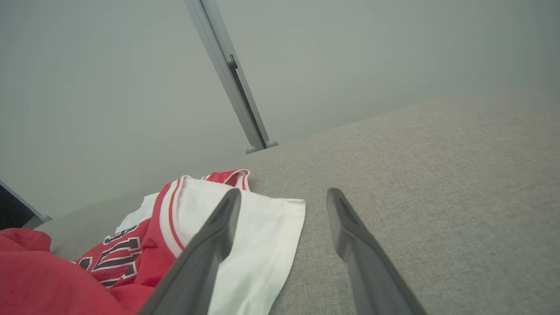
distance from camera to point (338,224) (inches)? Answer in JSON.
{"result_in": 3}
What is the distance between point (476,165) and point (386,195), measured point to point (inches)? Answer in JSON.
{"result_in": 3}
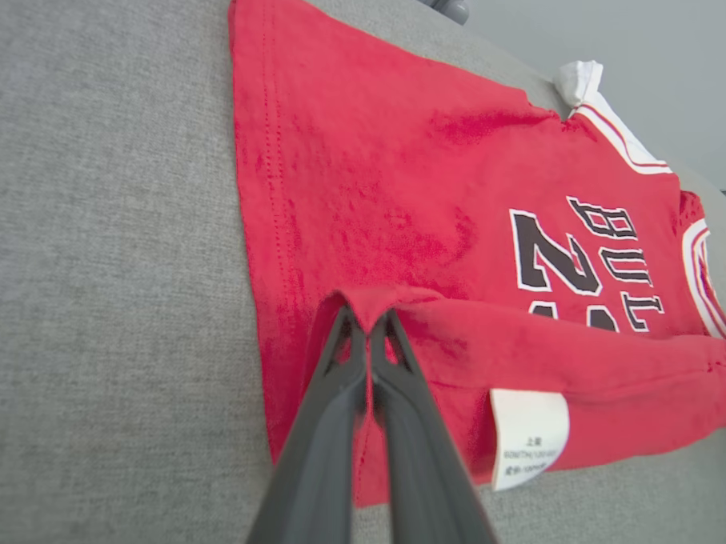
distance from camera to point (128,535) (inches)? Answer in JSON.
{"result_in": 4}
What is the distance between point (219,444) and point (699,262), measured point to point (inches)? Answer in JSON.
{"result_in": 16}
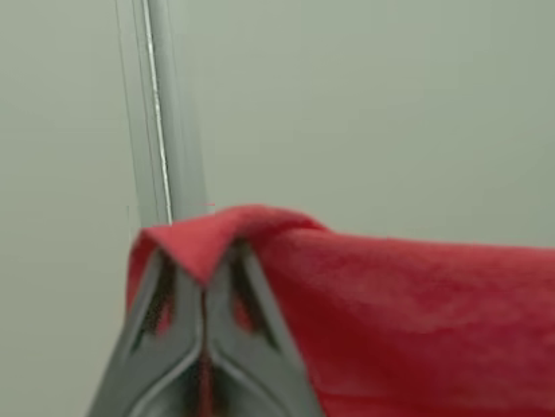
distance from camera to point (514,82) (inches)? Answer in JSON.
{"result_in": 35}
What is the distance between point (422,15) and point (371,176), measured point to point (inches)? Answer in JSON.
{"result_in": 9}
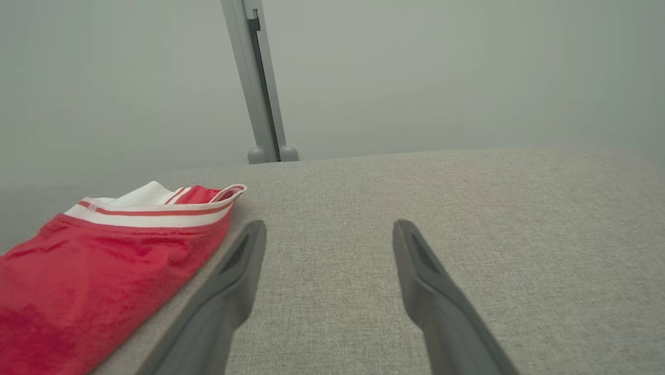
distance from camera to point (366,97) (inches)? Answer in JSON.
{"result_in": 25}
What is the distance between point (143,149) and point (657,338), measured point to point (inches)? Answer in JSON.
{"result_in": 33}
